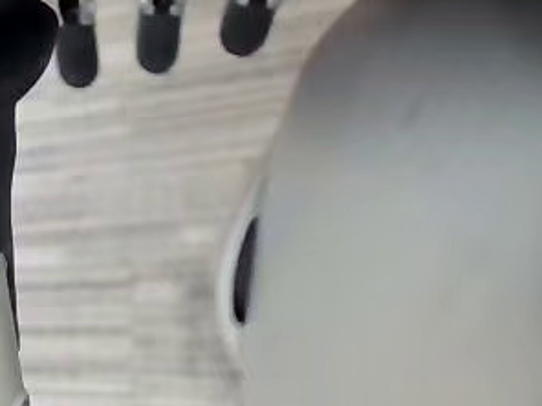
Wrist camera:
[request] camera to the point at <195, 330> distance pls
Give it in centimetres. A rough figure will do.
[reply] approximately 55 cm
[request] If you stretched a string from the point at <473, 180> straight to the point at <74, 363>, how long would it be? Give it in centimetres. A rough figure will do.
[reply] approximately 49 cm
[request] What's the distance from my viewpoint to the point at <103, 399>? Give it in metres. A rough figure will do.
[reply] approximately 0.55 m
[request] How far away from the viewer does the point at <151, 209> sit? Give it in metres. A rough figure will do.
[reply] approximately 0.59 m
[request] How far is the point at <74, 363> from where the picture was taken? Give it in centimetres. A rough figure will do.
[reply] approximately 56 cm
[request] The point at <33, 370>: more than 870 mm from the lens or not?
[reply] no
